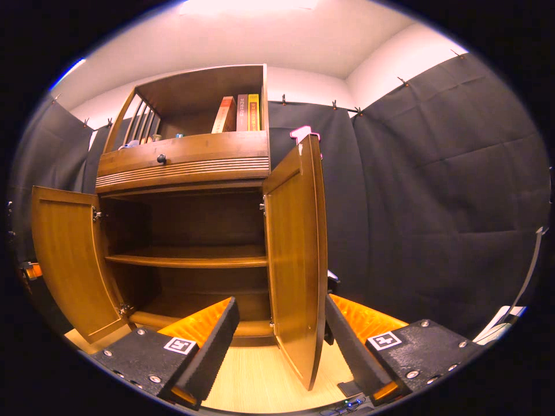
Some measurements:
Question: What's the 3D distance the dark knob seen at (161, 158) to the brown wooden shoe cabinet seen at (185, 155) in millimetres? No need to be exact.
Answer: 70 millimeters.

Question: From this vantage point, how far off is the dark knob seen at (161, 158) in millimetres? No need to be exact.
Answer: 411 millimeters.

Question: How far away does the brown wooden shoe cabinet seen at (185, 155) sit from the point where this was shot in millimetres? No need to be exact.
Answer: 441 millimeters.

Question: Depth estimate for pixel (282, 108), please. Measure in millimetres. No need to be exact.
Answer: 1109 millimeters.

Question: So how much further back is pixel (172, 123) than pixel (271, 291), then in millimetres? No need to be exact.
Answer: 415 millimeters.

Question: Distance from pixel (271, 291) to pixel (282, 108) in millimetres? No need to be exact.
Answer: 1228 millimeters.

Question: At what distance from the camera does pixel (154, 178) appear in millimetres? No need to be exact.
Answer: 420 millimeters.

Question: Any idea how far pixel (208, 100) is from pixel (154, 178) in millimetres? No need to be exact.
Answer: 631 millimeters.

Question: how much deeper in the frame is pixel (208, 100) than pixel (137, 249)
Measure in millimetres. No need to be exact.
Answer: 187 millimeters.

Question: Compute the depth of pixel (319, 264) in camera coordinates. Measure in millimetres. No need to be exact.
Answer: 173 millimeters.

